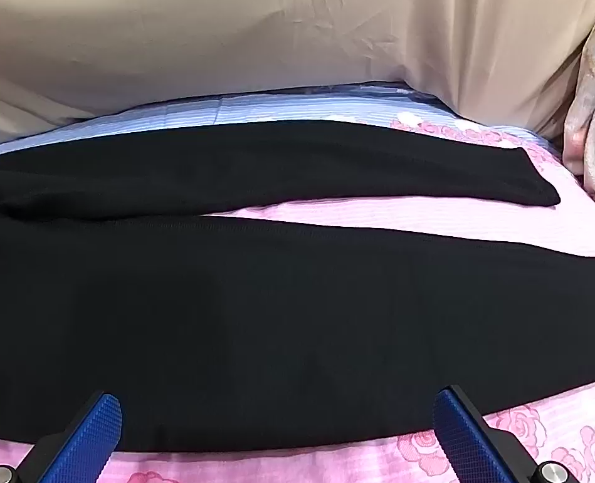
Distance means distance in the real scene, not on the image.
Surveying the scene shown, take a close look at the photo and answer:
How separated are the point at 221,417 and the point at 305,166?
0.249m

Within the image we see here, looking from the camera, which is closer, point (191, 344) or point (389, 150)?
point (191, 344)

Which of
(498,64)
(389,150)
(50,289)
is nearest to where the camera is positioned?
(50,289)

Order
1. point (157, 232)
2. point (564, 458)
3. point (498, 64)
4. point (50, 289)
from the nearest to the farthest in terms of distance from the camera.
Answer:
1. point (564, 458)
2. point (50, 289)
3. point (157, 232)
4. point (498, 64)

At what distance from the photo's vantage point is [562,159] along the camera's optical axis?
0.490 metres

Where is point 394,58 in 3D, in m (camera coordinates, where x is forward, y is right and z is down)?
(0.479, 0.132, -0.252)

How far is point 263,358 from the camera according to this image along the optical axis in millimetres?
200

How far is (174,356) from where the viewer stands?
0.198 m

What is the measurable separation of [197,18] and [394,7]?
237 mm

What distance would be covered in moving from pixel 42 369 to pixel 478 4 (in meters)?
0.589

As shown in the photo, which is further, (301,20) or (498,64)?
(498,64)

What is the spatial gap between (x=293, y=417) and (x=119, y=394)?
0.301 feet

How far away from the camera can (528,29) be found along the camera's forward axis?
41.6 cm

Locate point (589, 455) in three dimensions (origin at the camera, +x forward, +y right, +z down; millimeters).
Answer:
(155, 176, 118)

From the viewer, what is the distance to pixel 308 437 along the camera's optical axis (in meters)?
0.168

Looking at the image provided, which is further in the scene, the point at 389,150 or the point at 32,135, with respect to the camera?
the point at 32,135

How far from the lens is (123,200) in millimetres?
269

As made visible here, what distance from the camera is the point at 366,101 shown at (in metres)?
0.533

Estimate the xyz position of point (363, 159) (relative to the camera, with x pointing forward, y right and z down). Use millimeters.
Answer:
(377, 65, -82)

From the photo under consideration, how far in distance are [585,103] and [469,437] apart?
0.562 m

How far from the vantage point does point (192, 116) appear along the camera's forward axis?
19.01 inches

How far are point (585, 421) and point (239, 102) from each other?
517 mm

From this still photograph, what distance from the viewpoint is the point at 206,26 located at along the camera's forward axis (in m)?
0.382
